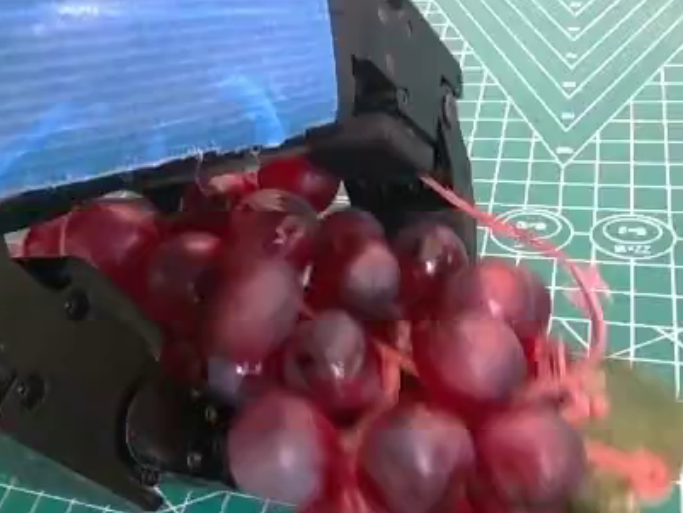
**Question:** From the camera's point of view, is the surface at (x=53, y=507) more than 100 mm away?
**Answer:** Yep.

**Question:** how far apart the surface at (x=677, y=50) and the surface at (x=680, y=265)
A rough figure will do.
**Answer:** 102 mm.

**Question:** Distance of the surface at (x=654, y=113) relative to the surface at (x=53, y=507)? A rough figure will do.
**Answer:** 205 mm.

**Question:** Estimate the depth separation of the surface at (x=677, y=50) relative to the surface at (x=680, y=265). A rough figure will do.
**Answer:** 63 mm.

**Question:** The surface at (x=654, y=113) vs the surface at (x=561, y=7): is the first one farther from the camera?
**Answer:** Nope.

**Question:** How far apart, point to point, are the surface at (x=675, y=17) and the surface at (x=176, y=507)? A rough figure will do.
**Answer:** 238 mm.

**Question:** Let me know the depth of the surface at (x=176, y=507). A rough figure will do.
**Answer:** 149 mm.

